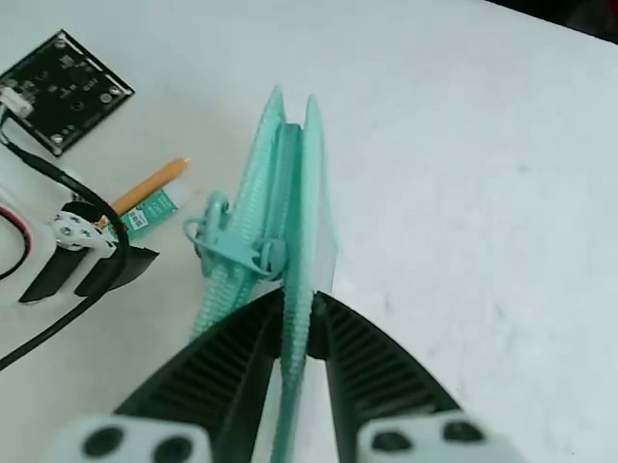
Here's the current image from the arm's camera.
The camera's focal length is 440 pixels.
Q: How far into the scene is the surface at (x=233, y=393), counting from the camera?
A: 0.090m
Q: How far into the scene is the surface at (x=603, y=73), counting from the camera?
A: 0.360m
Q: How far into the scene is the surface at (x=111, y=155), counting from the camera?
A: 0.351m
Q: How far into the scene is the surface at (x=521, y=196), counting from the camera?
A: 0.341m
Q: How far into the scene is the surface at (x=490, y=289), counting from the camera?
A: 0.329m
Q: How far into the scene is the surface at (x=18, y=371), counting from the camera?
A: 0.319m
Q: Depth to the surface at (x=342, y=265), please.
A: 0.332m
